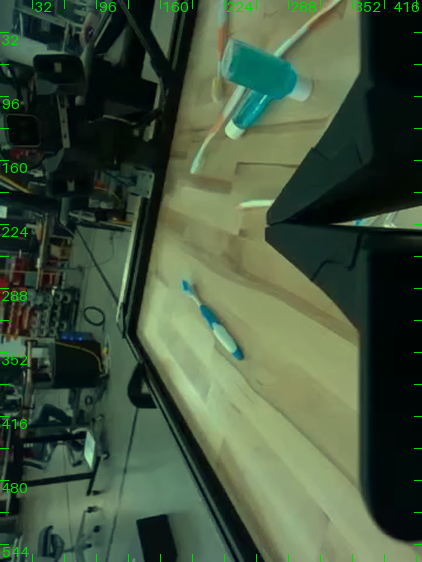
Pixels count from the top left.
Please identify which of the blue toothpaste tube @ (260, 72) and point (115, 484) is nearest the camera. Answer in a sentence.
The blue toothpaste tube @ (260, 72) is closer.
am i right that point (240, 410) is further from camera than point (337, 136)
yes
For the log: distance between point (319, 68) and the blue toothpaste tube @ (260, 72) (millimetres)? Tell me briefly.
Close to 53 millimeters.
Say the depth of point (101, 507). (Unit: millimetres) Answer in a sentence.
It's roughly 2843 millimeters from the lens.
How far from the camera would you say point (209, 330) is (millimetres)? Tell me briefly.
About 385 millimeters from the camera.
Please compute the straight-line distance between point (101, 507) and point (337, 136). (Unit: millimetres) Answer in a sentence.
They're about 3345 millimeters apart.
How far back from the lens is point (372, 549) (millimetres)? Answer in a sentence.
I'd estimate 226 millimeters.
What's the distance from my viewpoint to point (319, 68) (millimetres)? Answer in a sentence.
It's 282 millimeters away.
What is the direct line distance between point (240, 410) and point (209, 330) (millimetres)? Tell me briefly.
About 85 millimeters apart.
